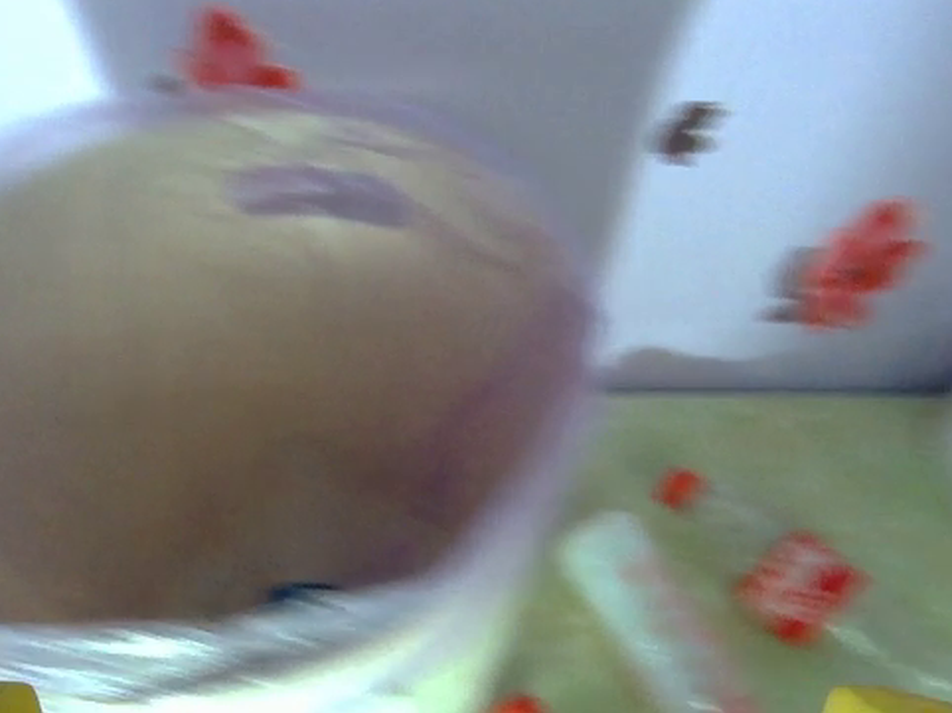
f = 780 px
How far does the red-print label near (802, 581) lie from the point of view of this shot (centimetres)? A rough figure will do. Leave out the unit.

47

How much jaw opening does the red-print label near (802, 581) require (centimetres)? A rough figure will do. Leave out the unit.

6

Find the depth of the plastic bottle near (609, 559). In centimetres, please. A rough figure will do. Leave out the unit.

47

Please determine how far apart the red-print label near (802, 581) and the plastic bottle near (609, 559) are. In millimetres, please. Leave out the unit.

116

